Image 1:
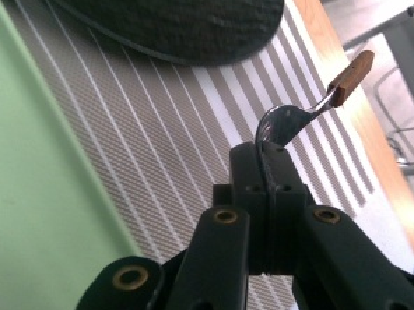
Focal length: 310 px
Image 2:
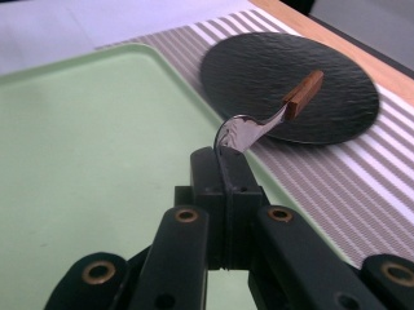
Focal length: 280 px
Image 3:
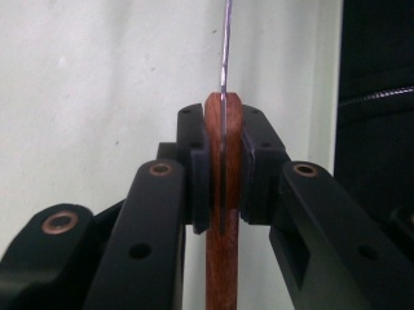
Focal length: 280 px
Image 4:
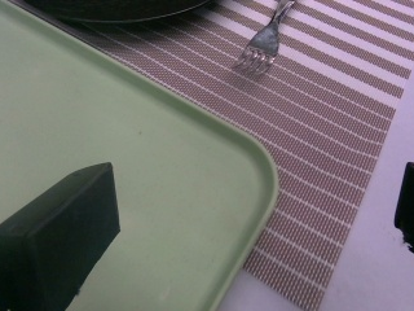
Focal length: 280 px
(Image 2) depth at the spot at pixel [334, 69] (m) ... 0.365
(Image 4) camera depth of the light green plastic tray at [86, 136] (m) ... 0.183
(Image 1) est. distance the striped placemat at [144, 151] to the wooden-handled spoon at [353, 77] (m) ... 0.141
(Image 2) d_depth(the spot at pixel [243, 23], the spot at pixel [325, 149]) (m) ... 0.155
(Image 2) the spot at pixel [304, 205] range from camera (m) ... 0.251
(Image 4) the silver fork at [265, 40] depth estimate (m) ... 0.218
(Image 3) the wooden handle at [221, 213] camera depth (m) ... 0.097
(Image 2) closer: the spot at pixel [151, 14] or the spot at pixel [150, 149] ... spot at pixel [150, 149]
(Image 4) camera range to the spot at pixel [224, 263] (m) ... 0.146
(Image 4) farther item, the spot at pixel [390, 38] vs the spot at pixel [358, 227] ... spot at pixel [390, 38]
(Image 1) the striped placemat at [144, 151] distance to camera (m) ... 0.161
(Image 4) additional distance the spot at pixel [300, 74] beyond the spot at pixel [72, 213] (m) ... 0.136
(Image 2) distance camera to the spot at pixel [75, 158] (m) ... 0.256
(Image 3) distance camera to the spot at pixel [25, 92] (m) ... 0.152
